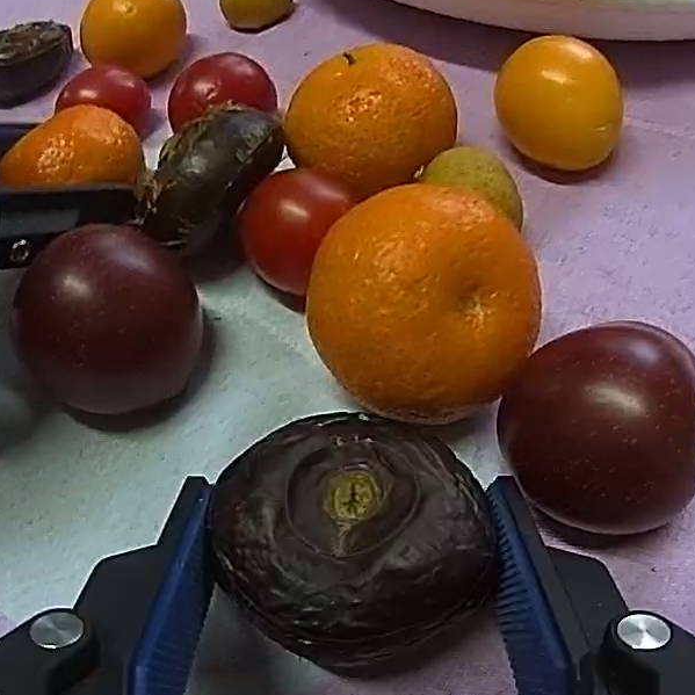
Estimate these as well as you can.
From the dark wrinkled fruit at pixel column 352, row 537 to the dark chestnut at pixel column 603, row 422: what is the 3D move in camera-relative left/right, up/down and forward/back?
(A) left: 1.6 inches / up: 0.6 inches / forward: 0.2 inches
(B) right: 1.6 inches / up: 0.6 inches / forward: 0.2 inches
B

On screen, must the big mandarin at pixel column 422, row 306 move down or up to reach the dark wrinkled fruit at pixel column 352, row 537?
(A) up
(B) down
B

When the big mandarin is moved to the dark chestnut, does it go right or left in the photo?
(A) left
(B) right
B

Quick one: the big mandarin wider than 1 inch?
(A) No
(B) Yes
B

